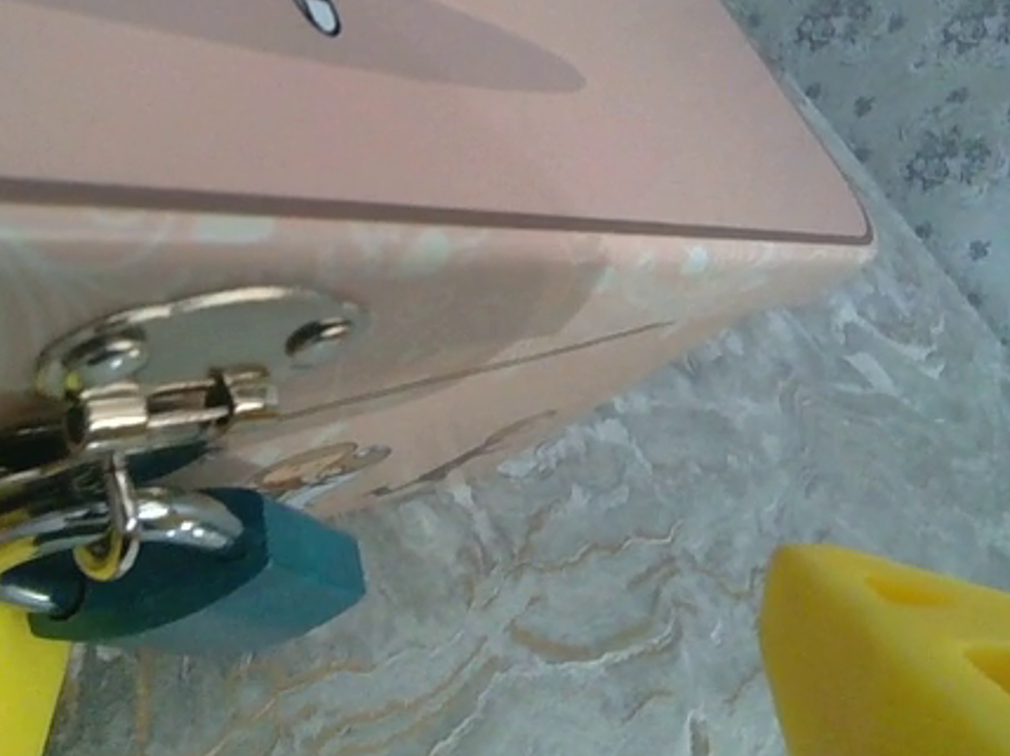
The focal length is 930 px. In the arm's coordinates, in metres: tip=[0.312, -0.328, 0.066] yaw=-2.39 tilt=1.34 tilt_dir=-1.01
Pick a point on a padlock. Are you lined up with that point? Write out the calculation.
Padlock: pixel (203, 599)
Spot straight below the gripper: (182, 732)
Gap right in the image ≈ -0.024 m, ignoring height (the point only appears right of the landing spot because of the viewpoint)
Gap up in the image ≈ -0.008 m, ignoring height (the point only appears above the landing spot because of the viewpoint)
Image right, in the arm's axes = (cos(yaw), sin(yaw)) = (cos(-2.39), sin(-2.39)) = (-0.731, -0.683)
Image up, in the arm's axes = (-sin(yaw), cos(yaw)) = (0.683, -0.731)
Move = gap right * image right + gap up * image up = -0.024 * (-0.731, -0.683) + (-0.008) * (0.683, -0.731) = (0.012, 0.022) m
New position = tip + move = (0.312, -0.328) + (0.012, 0.022) = (0.324, -0.306) m
Distance to move = sqrt(0.012^2 + 0.022^2) = 0.025 m
Lined up (within 0.02 m)? 0.025 >= 0.02, so no
